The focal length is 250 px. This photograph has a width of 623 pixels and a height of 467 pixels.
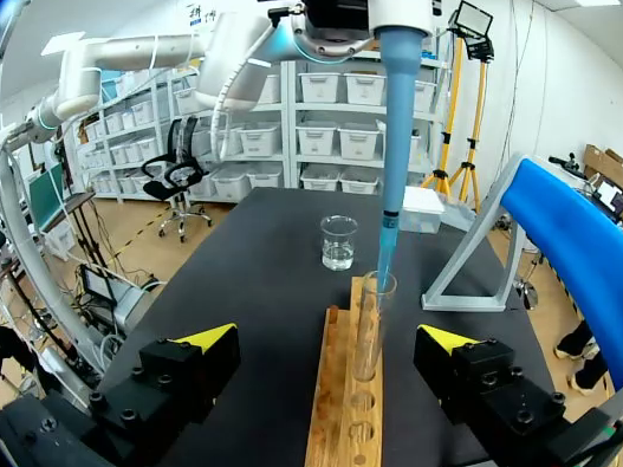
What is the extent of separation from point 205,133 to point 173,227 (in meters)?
0.904

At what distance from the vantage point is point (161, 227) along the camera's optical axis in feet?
6.482

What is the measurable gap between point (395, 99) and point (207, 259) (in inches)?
19.27

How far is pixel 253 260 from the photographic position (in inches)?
19.06

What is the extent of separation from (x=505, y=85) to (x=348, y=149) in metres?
1.745

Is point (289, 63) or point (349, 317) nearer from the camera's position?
point (349, 317)

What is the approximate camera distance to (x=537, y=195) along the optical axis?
0.176 metres

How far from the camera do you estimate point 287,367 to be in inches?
11.61

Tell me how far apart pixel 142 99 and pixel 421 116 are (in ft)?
10.225

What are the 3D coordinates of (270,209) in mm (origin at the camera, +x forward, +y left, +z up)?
(667, 112, 64)

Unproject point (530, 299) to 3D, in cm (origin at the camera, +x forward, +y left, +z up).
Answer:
(120.1, -152.9, -45.8)

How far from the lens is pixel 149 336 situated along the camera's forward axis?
32.1 cm

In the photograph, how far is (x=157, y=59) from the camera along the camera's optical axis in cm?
41.0

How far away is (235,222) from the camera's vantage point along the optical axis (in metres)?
0.613

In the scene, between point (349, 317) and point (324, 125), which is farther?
point (324, 125)

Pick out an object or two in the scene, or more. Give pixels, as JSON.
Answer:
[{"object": "clear test tube", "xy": [370, 325]}]

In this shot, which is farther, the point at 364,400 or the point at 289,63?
the point at 289,63

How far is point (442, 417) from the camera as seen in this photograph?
0.209 metres
